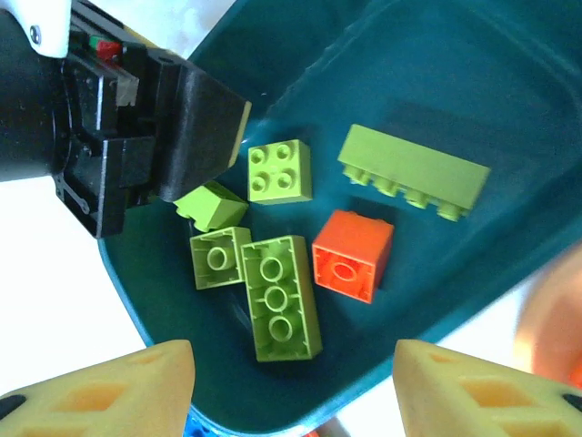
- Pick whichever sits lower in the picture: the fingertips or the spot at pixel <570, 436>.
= the spot at pixel <570, 436>
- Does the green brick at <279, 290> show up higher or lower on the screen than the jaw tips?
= higher
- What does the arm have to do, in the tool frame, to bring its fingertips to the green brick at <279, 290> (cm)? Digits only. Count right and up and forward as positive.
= [-0.7, -4.6, 9.1]
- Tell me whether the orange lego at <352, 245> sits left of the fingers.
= no
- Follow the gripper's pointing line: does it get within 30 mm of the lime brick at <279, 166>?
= yes
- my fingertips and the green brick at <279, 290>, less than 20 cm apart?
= yes
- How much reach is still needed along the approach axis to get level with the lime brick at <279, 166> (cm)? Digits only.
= 12.1
